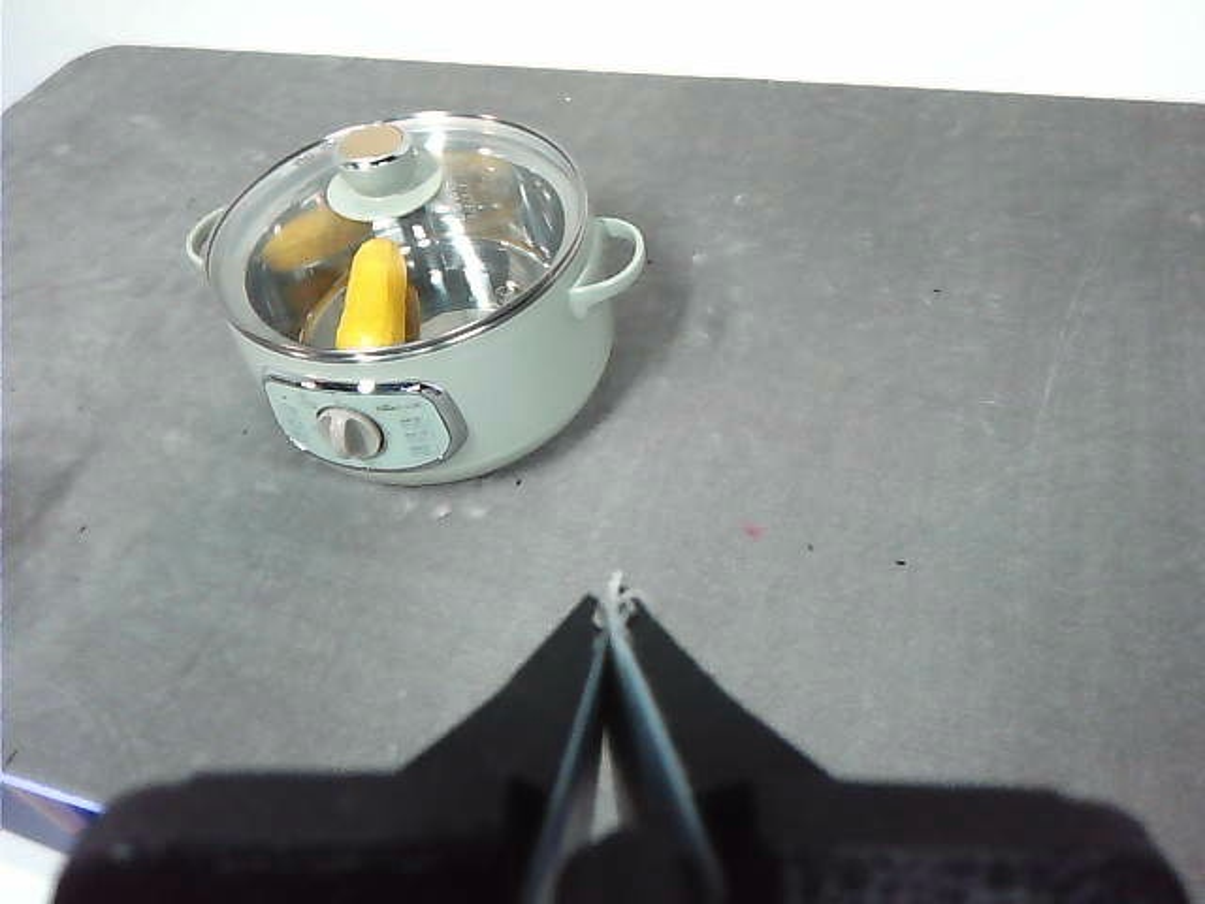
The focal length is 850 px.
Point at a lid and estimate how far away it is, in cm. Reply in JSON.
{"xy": [473, 215], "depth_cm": 59.5}
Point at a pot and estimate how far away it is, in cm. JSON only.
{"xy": [509, 398], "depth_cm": 50.9}
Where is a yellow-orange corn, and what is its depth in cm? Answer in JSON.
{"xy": [377, 296], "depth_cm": 56.3}
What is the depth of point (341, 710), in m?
0.482
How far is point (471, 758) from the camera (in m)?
0.082
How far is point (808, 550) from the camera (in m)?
0.514
